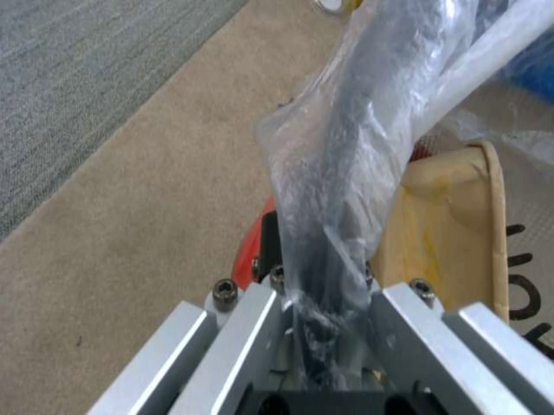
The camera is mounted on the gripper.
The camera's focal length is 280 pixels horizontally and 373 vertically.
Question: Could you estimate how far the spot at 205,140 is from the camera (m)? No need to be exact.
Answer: Looks like 0.59 metres.

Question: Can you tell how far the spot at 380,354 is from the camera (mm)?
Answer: Close to 90 millimetres.

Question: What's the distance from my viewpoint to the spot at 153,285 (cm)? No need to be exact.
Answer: Looks like 42 centimetres.

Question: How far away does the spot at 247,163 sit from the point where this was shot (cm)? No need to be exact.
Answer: Around 59 centimetres.

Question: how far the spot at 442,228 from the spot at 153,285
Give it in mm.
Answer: Around 393 millimetres.

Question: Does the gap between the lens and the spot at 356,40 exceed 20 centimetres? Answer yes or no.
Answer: no

